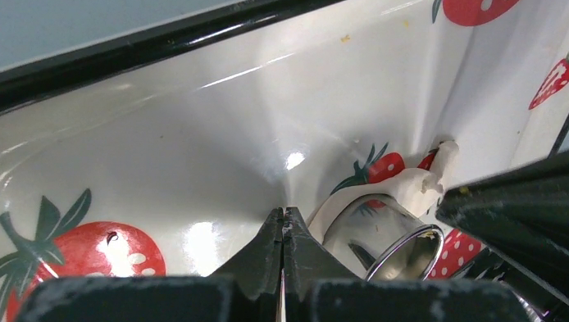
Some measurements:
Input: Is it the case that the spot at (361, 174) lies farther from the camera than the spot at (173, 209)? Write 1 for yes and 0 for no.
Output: 1
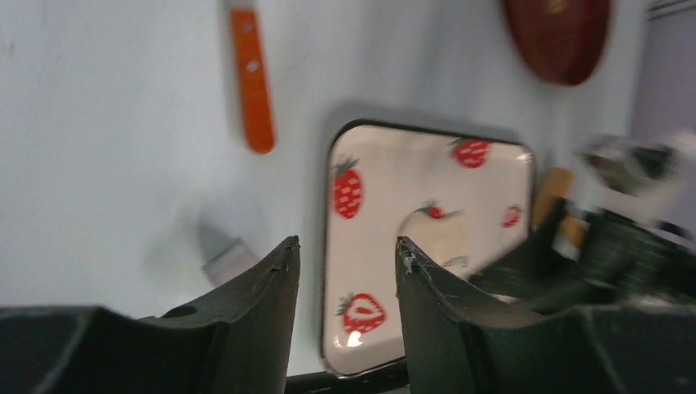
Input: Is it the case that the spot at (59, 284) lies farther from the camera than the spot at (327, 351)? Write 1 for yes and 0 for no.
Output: 0
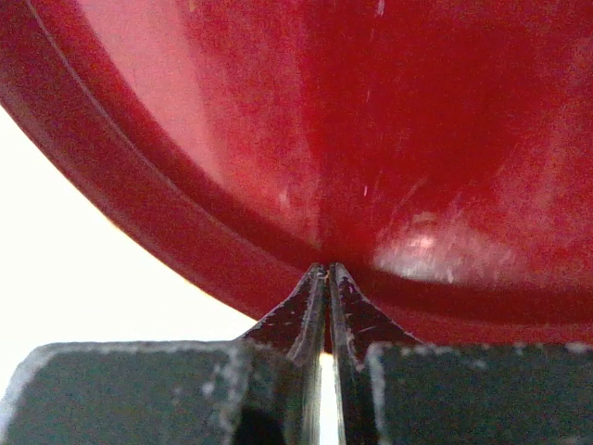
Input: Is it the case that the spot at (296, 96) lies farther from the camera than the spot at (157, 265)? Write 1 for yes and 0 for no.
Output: 0
